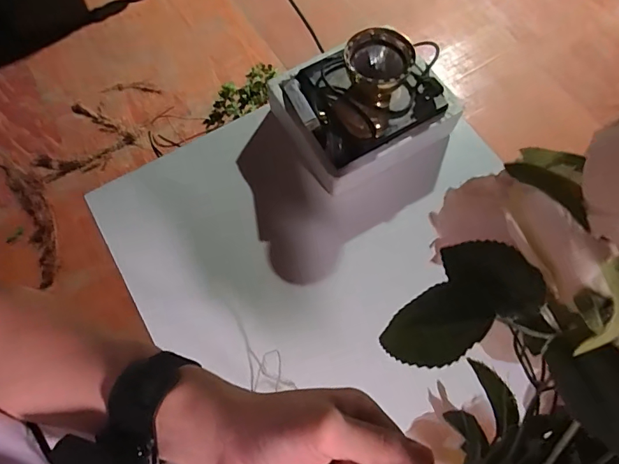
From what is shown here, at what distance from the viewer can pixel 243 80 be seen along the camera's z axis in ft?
6.054

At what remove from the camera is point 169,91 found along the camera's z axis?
1782 millimetres

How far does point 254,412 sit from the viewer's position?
271mm

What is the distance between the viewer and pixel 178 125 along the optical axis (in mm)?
1715

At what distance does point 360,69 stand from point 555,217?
632 millimetres

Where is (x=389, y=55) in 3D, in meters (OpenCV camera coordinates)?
(0.133, -0.292, 0.732)

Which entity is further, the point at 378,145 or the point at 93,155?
the point at 93,155

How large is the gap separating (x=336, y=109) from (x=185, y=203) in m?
0.327

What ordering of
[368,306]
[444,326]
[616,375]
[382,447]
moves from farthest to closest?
[368,306] → [382,447] → [444,326] → [616,375]

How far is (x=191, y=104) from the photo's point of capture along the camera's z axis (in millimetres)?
1901

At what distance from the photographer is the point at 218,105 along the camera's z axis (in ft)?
5.287

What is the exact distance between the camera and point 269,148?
0.807 meters

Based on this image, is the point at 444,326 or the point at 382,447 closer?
the point at 444,326

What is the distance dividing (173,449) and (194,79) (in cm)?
178.4

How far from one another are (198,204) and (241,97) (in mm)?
1039

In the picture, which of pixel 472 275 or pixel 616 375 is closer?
pixel 616 375

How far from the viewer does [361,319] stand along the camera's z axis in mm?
700

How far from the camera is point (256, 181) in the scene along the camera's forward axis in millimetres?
820

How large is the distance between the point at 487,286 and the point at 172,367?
212 millimetres

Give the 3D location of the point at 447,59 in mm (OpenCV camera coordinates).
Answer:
(599, -747, 1912)

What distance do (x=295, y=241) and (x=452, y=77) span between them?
4.704 ft

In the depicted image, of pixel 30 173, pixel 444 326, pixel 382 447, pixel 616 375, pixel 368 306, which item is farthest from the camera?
pixel 30 173

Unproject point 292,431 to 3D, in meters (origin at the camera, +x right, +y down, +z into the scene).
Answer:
(-0.010, 0.111, 0.246)
